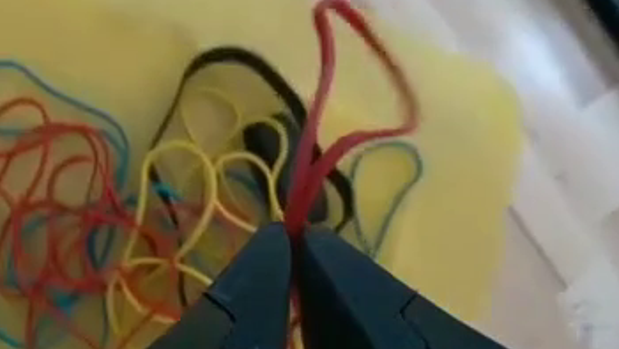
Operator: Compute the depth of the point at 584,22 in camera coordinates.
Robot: around 36.8 centimetres
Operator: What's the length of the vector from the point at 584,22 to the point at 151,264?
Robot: around 30.0 centimetres
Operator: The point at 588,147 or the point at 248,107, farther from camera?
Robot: the point at 588,147
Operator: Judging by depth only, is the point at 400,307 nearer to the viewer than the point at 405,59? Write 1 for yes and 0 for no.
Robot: 1
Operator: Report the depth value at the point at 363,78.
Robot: around 30.1 centimetres
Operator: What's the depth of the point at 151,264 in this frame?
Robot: around 22.5 centimetres
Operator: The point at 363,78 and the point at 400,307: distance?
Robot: around 23.6 centimetres
